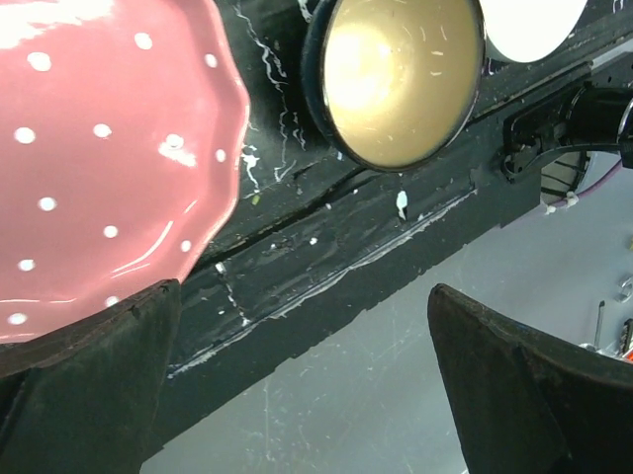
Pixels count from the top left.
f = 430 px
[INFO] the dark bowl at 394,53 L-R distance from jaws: right 6.1 cm
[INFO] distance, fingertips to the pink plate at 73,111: 13.4 cm
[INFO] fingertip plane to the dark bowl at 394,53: 20.4 cm
